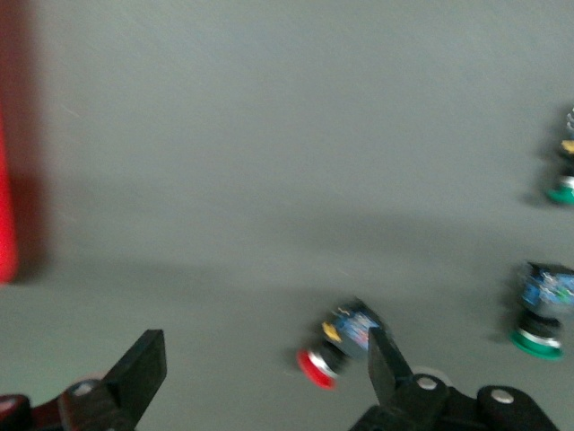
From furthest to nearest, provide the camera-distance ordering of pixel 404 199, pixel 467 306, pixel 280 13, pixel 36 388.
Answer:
pixel 36 388, pixel 467 306, pixel 404 199, pixel 280 13

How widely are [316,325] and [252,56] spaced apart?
0.771ft

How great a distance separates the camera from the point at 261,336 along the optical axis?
1.069 ft

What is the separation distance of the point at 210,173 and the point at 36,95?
0.141 metres

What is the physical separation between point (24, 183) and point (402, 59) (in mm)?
314

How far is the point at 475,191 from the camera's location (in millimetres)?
287

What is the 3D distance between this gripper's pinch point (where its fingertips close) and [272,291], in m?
0.148

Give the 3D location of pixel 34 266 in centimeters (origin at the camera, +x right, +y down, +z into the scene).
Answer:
(-22.4, 4.1, 30.2)

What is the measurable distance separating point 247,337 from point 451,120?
10.10 inches

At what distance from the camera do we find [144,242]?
0.298 metres

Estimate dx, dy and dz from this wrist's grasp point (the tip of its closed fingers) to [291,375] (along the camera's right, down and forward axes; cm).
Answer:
(1.2, 9.1, 17.5)

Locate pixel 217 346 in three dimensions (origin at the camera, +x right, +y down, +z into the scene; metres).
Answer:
(-0.069, 0.120, 0.329)

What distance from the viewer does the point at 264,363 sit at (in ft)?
1.099

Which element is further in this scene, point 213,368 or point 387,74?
point 213,368

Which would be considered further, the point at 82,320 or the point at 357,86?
the point at 82,320

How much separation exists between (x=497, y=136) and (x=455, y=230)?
0.270 feet

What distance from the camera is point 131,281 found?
308 mm

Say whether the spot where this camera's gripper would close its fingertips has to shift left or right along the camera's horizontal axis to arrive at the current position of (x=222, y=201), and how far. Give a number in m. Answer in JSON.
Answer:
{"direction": "left", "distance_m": 0.045}

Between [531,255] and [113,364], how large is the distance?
1.313 feet

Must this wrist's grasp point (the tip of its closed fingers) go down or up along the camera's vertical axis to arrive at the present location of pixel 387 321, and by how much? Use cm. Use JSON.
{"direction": "down", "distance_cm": 3.2}

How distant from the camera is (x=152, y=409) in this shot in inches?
13.80

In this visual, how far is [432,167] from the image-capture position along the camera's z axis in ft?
0.922

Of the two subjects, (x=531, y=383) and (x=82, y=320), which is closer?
(x=82, y=320)

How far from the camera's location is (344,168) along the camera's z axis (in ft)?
0.920

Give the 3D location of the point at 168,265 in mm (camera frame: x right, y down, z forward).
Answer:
(-107, 40, 304)

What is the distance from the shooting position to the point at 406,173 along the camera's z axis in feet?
0.926

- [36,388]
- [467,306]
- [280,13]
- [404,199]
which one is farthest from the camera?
[36,388]
